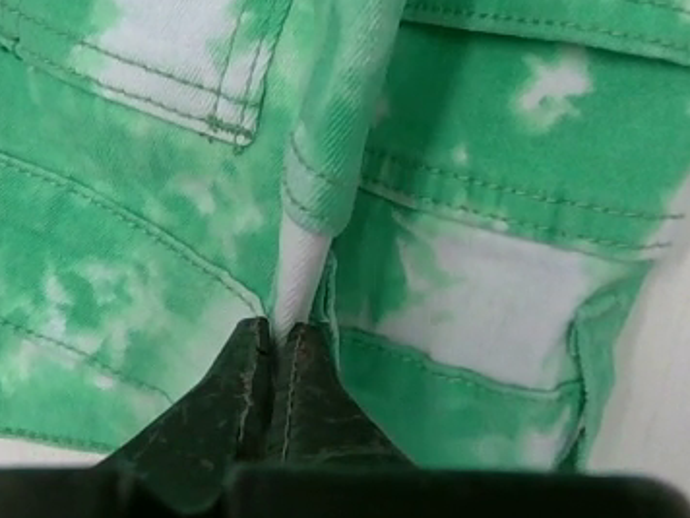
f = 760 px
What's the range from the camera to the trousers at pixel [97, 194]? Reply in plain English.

Approximately 7.4 inches.

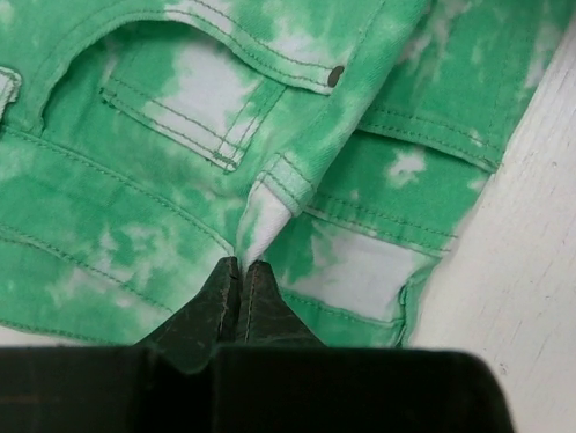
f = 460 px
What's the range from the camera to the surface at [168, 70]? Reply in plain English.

Approximately 7.0 inches.

